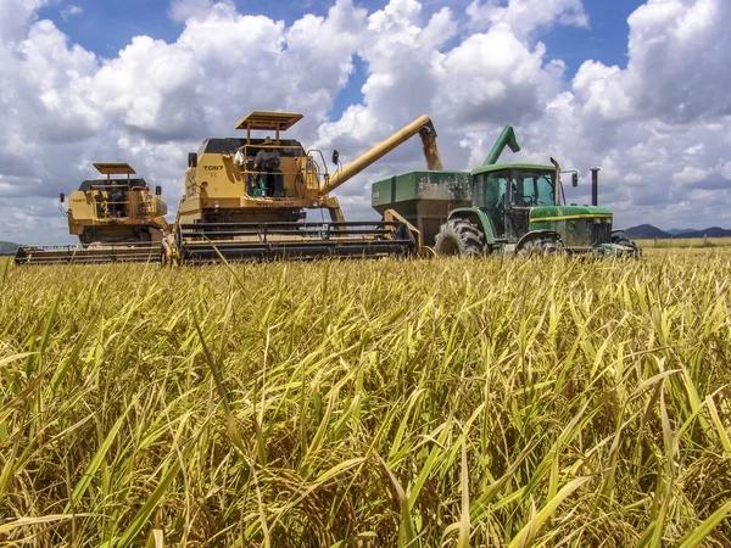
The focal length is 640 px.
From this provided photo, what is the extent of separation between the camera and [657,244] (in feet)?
130

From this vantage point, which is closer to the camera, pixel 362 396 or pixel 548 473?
pixel 548 473

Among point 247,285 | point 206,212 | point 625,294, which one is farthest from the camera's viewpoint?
point 206,212

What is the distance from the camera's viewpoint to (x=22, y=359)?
192 cm

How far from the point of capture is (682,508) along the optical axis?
104cm

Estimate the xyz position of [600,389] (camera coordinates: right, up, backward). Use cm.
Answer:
(56, -27, -152)

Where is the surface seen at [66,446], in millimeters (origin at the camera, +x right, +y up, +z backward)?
(-534, -308, -1142)

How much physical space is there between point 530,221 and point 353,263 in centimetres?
430

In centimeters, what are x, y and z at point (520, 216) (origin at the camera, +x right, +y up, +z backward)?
(241, 90, -992)

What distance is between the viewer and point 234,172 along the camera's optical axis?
12375 mm

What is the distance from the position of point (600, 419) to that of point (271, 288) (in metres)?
1.82

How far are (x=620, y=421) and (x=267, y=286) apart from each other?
2.21m

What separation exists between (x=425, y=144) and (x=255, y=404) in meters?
15.6

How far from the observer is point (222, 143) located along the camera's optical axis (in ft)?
41.9

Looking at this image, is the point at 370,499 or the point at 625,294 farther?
the point at 625,294

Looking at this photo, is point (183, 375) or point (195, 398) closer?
point (195, 398)

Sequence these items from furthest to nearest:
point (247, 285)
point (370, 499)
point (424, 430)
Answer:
point (247, 285)
point (424, 430)
point (370, 499)

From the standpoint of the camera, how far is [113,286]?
3.62 metres

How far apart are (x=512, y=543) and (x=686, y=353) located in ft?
3.52

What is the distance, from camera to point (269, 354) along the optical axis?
1.84m

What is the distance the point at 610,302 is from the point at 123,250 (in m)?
11.9

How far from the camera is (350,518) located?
1.05m

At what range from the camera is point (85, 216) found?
2047 cm
